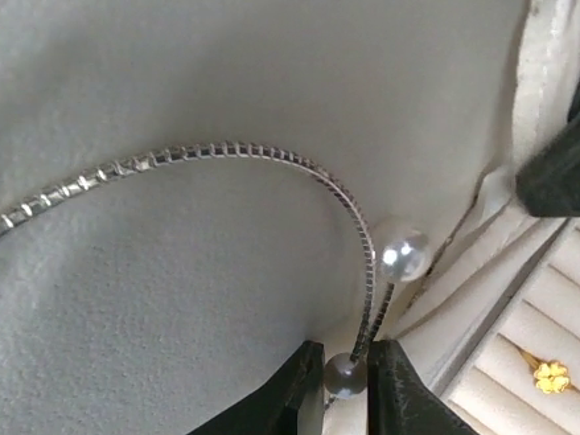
> Depth to pixel (564, 103), please. [mm] Digits only.
120
> i need the depth for pixel (410, 402)
[mm] Digits only.
95
> Tell me: pixel (404, 317) or pixel (70, 311), which is nearer the camera?
pixel (70, 311)
> Pixel (28, 348) is less than 200 mm from camera, true? Yes or no?
yes
